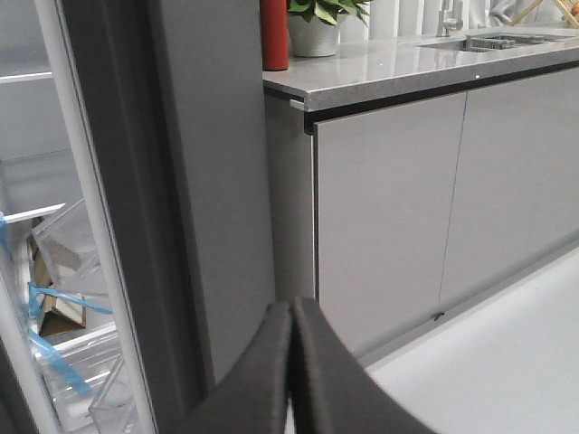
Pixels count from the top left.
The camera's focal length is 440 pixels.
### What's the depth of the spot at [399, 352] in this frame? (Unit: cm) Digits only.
135.4

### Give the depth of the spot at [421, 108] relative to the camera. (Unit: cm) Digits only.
106.7

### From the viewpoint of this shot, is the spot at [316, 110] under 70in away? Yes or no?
Yes.

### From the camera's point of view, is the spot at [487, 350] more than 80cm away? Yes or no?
Yes.

